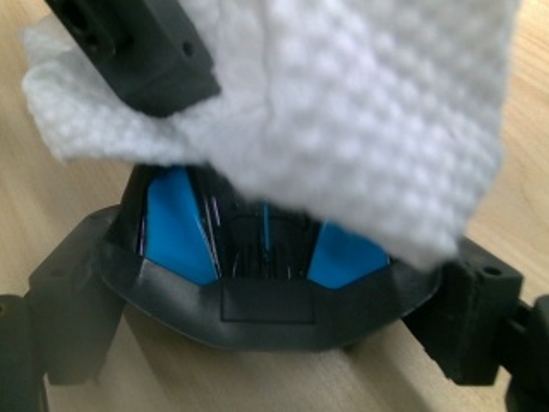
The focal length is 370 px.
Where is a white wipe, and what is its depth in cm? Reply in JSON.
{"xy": [345, 129], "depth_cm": 5.5}
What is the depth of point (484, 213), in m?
0.115
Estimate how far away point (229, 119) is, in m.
0.070
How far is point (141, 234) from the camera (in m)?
0.070
